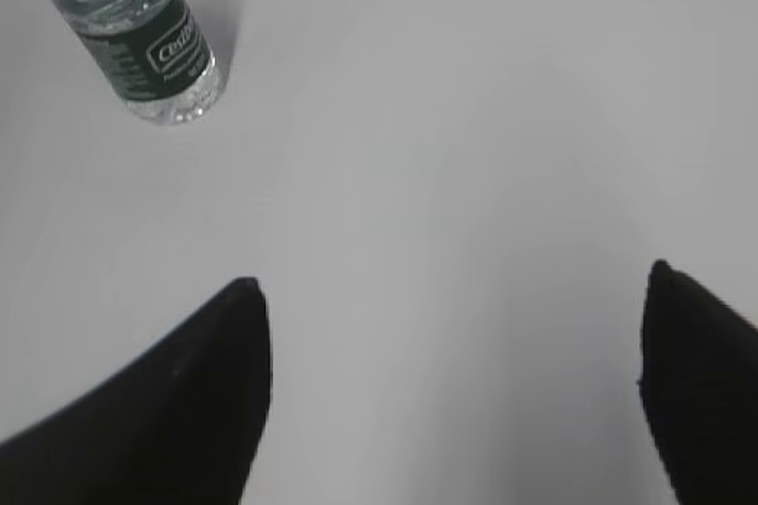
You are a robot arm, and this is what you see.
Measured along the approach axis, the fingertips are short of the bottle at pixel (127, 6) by 26.9 cm.
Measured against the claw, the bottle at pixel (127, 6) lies left.
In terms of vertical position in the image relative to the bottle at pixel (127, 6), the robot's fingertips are further down.
